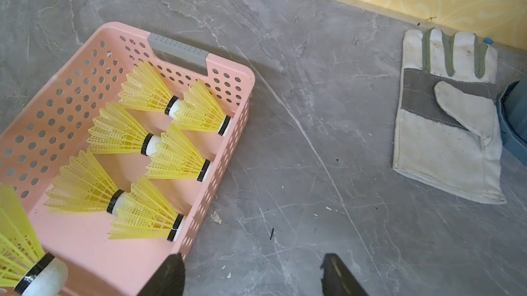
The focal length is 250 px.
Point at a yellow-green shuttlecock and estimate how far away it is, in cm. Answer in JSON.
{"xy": [120, 136], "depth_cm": 30.7}
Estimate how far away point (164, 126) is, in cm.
34.9
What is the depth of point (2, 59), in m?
0.403
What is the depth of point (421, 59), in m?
0.399
